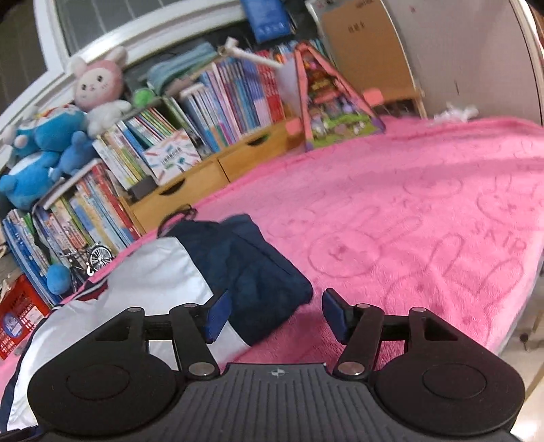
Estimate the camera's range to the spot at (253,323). 16.6 cm
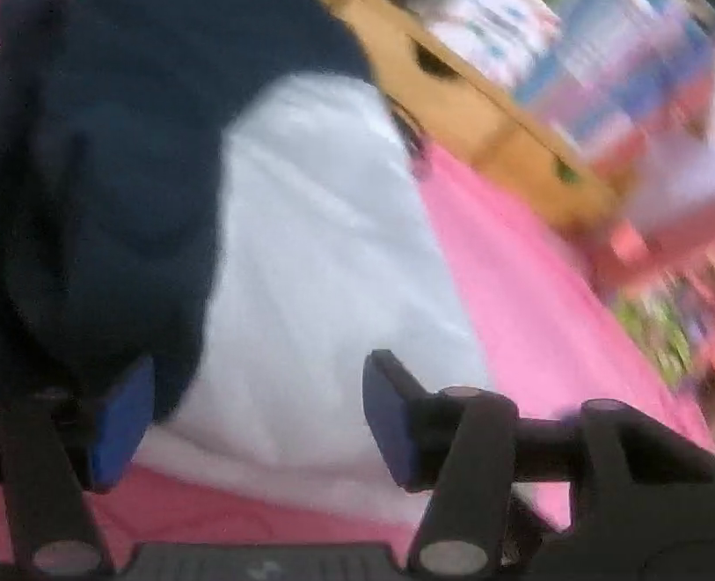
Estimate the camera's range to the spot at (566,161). 71.4 cm
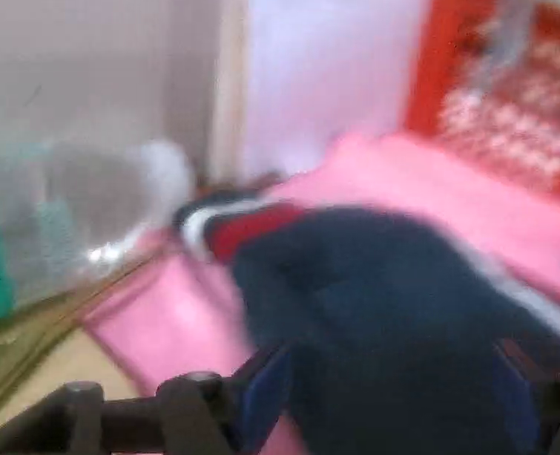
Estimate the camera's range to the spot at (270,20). 28.1 cm
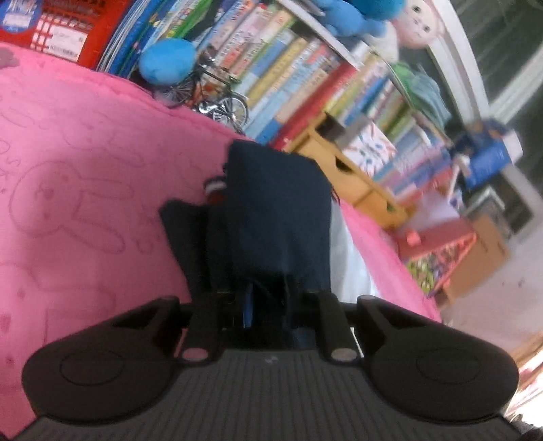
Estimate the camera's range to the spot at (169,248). 18.7 cm
